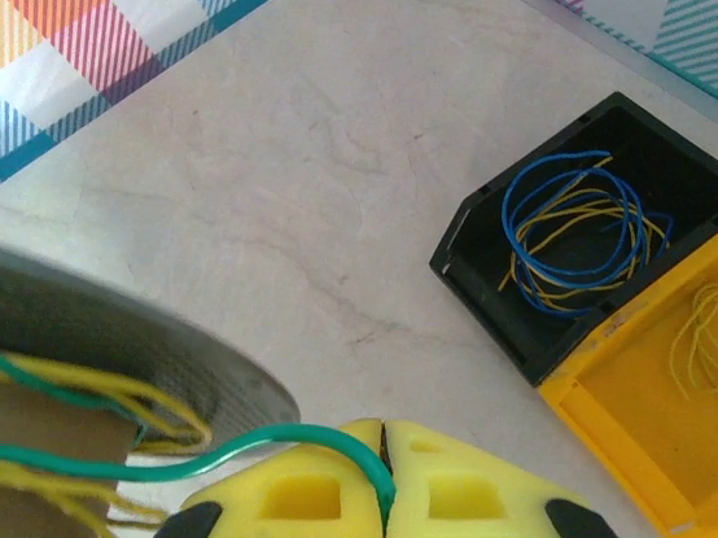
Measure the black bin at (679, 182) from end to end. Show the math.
Real size: about 18.3 cm
Endpoints: (474, 314), (684, 138)
Apparent size = sqrt((684 - 474)^2 + (314 - 138)^2) = 274 px
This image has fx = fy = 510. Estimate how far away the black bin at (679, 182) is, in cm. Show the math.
Distance from the camera = focal length * real size / apparent size = 510 * 18.3 / 274 = 34.1 cm
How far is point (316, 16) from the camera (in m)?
0.605
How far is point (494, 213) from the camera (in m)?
0.373
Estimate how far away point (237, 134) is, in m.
0.549
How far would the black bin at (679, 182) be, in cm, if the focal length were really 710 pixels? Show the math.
Distance from the camera = focal length * real size / apparent size = 710 * 18.3 / 274 = 47.4 cm
